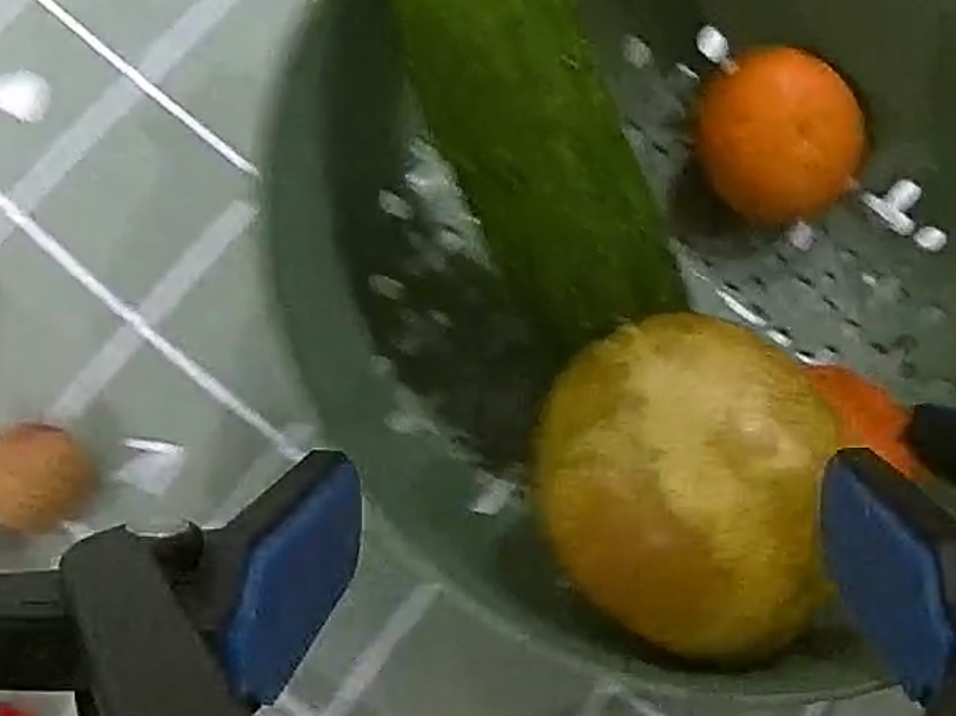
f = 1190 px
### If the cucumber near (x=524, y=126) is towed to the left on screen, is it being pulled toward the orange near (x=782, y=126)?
No

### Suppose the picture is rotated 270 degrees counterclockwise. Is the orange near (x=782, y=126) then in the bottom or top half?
Bottom

